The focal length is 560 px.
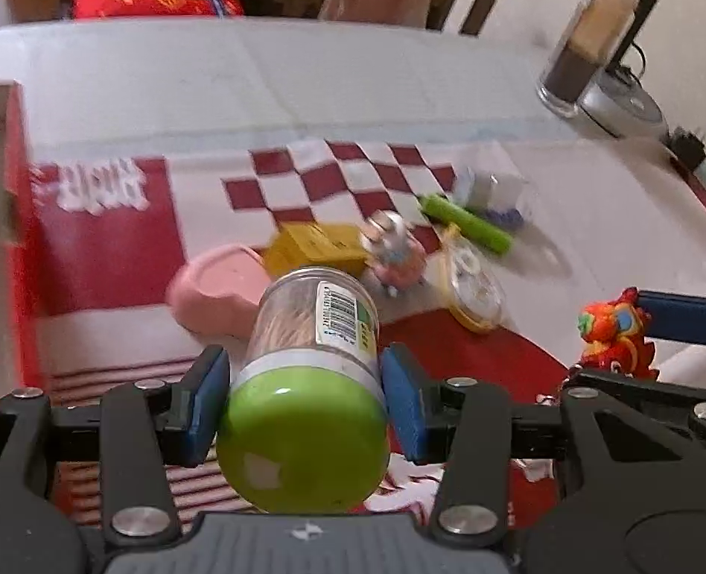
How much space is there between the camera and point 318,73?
52.4 cm

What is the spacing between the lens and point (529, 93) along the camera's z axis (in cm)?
65.1

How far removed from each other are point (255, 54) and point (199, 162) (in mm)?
174

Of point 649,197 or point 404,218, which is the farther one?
point 649,197

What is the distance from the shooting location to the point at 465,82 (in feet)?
2.00

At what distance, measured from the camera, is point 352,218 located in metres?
0.41

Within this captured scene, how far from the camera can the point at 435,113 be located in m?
0.55

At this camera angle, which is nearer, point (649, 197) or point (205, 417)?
point (205, 417)

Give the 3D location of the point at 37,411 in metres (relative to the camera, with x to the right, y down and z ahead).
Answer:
(-0.058, 0.025, 0.091)

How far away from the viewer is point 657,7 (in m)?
0.77

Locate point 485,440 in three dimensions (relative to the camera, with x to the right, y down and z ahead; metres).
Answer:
(0.022, 0.026, 0.090)

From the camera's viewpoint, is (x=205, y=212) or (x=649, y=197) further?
(x=649, y=197)

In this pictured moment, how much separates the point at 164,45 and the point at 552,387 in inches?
17.83

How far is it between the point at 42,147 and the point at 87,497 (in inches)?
10.24

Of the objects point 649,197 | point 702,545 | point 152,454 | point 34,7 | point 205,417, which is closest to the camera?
point 702,545

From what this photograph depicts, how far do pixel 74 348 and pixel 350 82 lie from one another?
37.5 centimetres

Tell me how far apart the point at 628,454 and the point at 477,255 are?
33.6 centimetres

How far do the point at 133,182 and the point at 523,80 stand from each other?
1.691 feet

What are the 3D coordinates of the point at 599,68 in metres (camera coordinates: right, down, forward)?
(0.309, -0.257, 0.601)

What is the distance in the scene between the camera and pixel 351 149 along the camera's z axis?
451mm

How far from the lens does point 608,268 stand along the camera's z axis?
1.603 ft

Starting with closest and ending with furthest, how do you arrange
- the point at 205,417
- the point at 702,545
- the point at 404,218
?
1. the point at 702,545
2. the point at 205,417
3. the point at 404,218

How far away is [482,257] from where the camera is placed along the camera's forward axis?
42.4 cm
